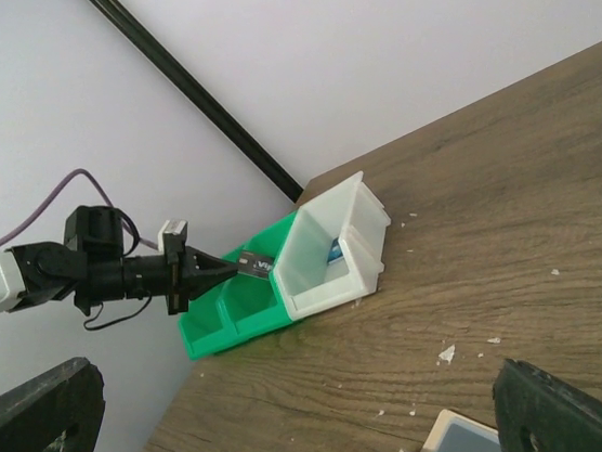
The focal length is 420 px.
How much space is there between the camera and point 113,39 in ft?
2.75

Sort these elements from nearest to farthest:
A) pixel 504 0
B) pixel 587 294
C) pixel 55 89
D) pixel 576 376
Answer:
pixel 576 376 → pixel 587 294 → pixel 504 0 → pixel 55 89

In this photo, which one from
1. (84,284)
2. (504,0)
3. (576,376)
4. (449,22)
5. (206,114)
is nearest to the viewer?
(576,376)

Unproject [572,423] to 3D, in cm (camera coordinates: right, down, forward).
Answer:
(4.5, 3.3, 7.0)

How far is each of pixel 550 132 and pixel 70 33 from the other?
82.2 centimetres

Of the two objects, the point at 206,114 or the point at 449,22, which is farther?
the point at 206,114

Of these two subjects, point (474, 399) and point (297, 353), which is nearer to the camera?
point (474, 399)

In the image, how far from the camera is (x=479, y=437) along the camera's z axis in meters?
0.29

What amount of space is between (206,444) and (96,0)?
2.710 feet

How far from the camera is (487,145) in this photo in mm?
551

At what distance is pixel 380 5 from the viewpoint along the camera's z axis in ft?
2.04

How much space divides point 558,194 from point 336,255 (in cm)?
30.2

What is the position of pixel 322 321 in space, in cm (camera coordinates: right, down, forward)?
(2.7, 12.2, 54.1)

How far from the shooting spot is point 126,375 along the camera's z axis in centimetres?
71.3

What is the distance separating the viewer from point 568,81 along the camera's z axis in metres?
0.52

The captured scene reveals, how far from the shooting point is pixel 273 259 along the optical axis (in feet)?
2.11

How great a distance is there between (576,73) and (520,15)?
0.346 ft

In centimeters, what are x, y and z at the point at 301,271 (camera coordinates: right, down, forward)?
(0.1, 6.2, 57.5)

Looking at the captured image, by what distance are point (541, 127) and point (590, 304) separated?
0.26 m

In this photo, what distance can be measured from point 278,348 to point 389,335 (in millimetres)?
189

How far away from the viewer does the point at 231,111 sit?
932mm

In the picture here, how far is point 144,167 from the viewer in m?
0.82

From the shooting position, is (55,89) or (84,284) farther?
(55,89)
